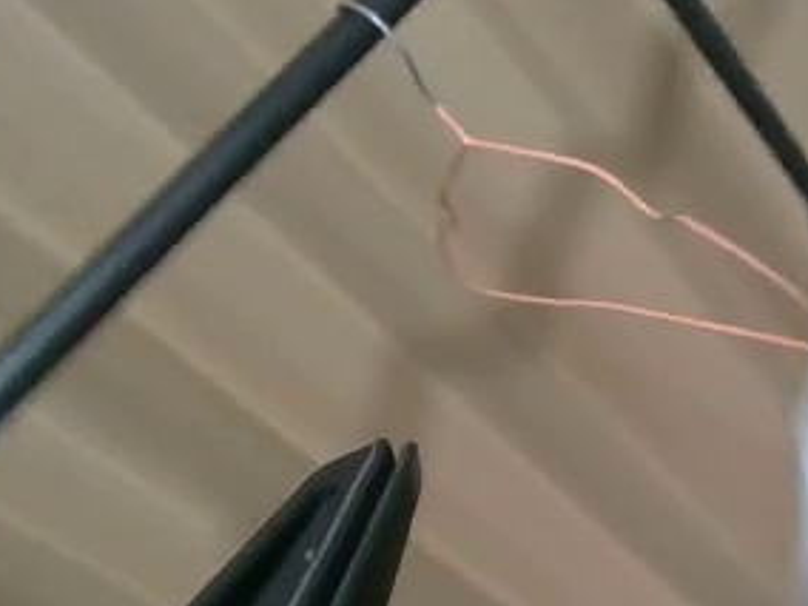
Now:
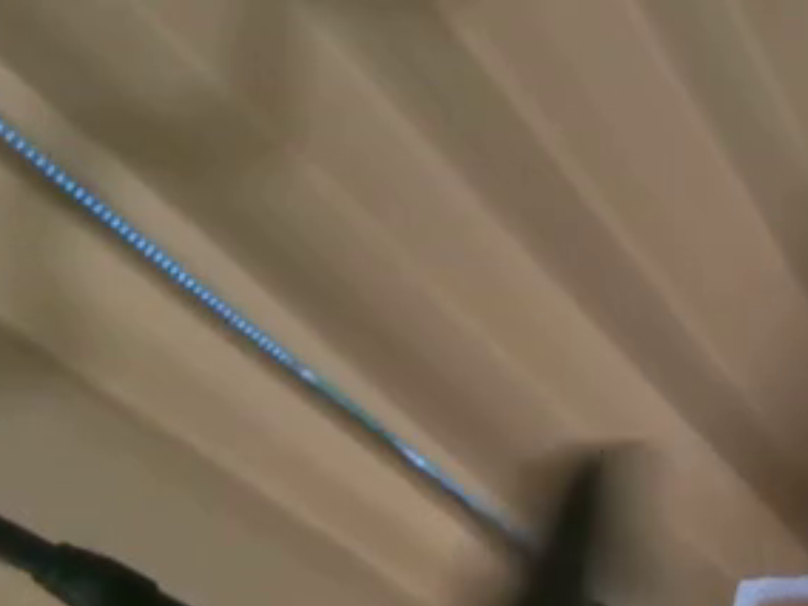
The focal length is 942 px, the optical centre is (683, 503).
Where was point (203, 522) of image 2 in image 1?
out of view
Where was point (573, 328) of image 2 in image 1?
out of view
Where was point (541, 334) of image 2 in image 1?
out of view
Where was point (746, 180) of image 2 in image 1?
[680, 594]
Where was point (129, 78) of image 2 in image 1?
out of view
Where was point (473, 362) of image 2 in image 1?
out of view
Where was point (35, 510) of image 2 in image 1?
out of view
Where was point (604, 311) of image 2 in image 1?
out of view
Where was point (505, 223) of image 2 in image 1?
out of view
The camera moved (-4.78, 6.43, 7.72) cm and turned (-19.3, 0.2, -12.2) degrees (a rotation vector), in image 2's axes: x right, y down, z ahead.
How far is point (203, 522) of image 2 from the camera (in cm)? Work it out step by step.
Same point in image 1: out of view, so can't triangulate
Depth by eye ≈ 78.3 cm
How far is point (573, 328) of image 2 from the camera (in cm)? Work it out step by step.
Same point in image 1: out of view, so can't triangulate
Depth by eye ≈ 82.4 cm
